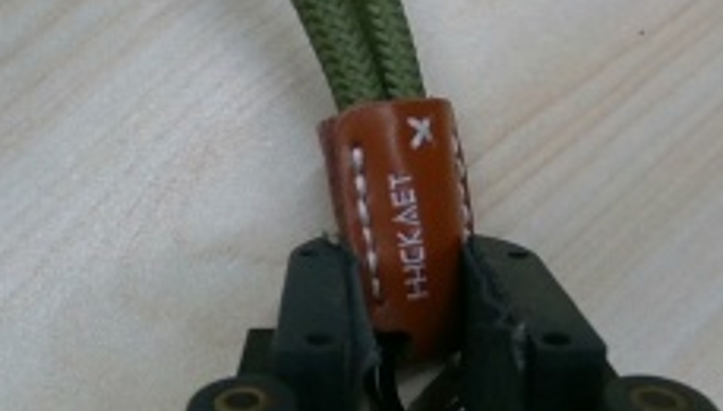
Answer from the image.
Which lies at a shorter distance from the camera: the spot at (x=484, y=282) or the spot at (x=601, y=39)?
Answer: The spot at (x=484, y=282)
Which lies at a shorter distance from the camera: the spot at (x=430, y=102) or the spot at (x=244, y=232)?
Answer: The spot at (x=430, y=102)
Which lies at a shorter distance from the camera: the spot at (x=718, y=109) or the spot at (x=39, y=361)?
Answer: The spot at (x=39, y=361)
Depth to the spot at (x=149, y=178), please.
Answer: ~10.8 centimeters
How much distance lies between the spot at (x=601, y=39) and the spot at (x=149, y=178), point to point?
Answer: ~8.1 centimeters
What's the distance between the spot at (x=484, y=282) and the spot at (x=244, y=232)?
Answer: ~4.3 centimeters
